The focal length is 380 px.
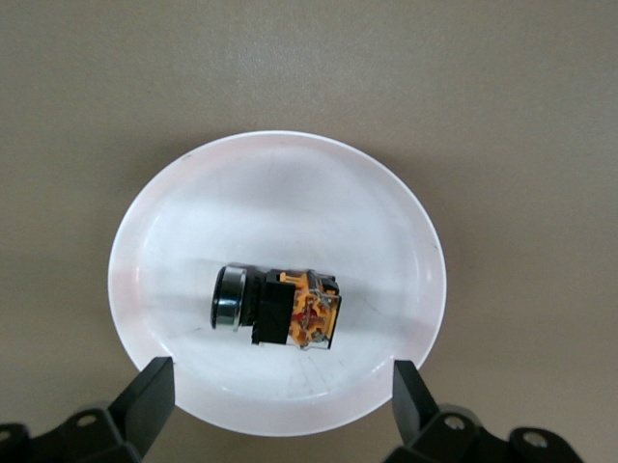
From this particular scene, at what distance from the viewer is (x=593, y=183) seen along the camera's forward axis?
210mm

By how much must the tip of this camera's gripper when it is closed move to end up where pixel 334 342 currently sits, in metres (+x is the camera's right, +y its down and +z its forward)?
(0.025, 0.009, 0.070)

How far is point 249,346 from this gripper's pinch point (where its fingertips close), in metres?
0.074

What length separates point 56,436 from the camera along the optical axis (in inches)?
4.00

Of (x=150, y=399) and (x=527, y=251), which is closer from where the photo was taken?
(x=150, y=399)

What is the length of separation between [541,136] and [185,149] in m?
0.193

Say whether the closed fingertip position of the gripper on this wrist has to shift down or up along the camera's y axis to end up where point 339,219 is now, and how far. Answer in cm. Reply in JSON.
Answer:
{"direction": "up", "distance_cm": 6.7}

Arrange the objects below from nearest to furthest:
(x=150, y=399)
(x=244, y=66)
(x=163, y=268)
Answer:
(x=150, y=399)
(x=244, y=66)
(x=163, y=268)

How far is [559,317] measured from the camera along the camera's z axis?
0.234 meters

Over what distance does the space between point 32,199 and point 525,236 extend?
0.281m

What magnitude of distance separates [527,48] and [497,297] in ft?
0.459

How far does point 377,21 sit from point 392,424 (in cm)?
24.7

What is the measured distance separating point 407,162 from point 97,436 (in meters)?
0.179

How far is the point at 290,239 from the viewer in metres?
0.213

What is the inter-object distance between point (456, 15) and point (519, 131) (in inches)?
2.73

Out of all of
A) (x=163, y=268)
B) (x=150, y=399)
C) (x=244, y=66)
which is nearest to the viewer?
(x=150, y=399)

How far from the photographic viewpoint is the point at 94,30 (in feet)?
0.598

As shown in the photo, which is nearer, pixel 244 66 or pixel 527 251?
pixel 244 66

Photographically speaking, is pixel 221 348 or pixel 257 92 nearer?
pixel 257 92

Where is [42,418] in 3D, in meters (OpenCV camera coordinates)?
(-0.178, 0.122, 0.244)

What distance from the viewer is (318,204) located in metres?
0.207

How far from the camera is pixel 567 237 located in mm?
219

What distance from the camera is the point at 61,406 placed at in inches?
9.54

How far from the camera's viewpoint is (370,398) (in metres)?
0.230

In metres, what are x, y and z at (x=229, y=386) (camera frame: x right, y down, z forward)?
(-0.052, 0.098, 0.236)

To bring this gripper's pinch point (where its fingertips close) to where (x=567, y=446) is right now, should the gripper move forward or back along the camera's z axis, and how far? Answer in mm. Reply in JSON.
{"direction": "back", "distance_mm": 68}

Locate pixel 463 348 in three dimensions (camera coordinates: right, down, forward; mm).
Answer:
(97, 74, 238)
